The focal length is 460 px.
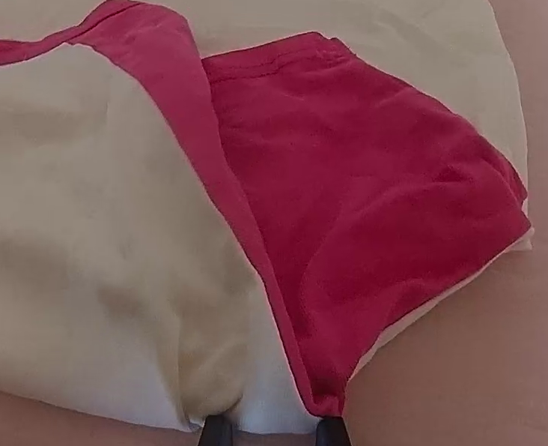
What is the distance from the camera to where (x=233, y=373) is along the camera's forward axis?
0.372ft

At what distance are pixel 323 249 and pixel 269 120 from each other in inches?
2.19

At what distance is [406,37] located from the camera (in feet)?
0.733

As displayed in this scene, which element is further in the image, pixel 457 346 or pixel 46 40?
pixel 46 40

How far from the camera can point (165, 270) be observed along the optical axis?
0.409 ft

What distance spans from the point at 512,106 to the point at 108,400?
21.2 cm

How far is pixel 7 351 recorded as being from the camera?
0.119 m

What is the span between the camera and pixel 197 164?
0.140m

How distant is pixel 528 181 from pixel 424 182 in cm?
6.6

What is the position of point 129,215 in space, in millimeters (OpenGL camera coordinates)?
(-43, 3, -135)

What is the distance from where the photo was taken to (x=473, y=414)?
0.400ft

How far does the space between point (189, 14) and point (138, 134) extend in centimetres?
12.0

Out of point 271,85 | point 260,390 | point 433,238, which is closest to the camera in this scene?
point 260,390

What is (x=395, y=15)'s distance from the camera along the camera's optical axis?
237mm

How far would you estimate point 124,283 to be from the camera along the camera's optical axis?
12.4 centimetres

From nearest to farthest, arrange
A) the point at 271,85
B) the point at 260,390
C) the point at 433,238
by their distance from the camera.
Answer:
the point at 260,390
the point at 433,238
the point at 271,85

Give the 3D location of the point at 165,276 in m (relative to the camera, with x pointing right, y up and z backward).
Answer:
(-0.030, -0.014, -0.124)

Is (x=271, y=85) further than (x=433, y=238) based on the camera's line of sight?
Yes

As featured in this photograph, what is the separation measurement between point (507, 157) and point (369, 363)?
11.3 cm

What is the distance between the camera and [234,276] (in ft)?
0.407

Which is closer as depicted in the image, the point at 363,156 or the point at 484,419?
the point at 484,419

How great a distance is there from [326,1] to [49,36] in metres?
0.153

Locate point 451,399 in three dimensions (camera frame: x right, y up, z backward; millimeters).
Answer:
(54, -52, -125)
